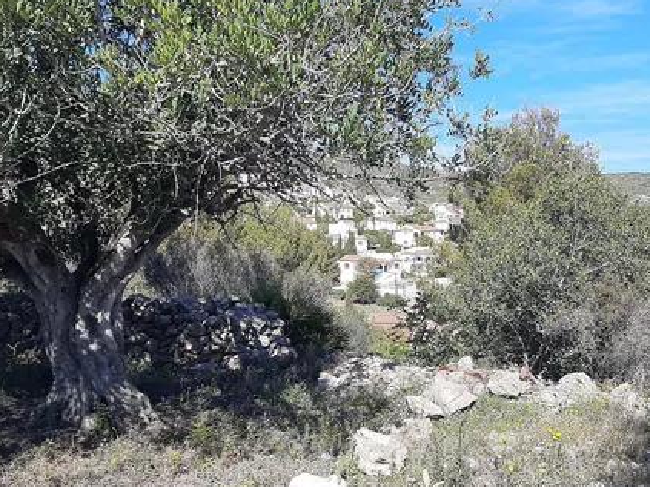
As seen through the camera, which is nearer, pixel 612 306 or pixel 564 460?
pixel 564 460

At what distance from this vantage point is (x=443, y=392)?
928 cm

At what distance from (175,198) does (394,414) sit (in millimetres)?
3952

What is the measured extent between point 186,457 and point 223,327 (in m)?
5.80

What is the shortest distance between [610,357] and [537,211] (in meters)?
3.86

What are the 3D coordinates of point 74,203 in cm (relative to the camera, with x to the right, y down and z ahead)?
(-299, -47, 829)

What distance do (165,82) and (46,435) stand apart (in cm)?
470

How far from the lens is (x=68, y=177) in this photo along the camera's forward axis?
7.78 meters

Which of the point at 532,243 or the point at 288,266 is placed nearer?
the point at 532,243

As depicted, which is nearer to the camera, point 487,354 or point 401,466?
point 401,466

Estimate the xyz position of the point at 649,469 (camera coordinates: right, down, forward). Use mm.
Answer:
(3151, 2192, 6322)

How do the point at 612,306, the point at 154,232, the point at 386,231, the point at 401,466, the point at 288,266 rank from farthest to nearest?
the point at 386,231
the point at 288,266
the point at 612,306
the point at 154,232
the point at 401,466

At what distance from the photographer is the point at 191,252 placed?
18068mm

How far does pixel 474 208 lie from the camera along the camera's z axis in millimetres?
24528

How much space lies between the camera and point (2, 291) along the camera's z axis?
1348 centimetres

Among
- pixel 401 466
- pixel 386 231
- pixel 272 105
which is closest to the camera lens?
pixel 272 105

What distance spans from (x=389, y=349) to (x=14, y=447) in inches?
429

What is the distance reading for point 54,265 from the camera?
8.55 meters

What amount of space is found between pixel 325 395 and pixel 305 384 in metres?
0.35

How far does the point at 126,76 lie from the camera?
5.50 m

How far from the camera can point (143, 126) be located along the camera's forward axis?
5.94 meters

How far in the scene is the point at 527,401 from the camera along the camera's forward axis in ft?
30.7

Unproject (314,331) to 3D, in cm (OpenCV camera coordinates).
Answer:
(-22, 182, 1394)
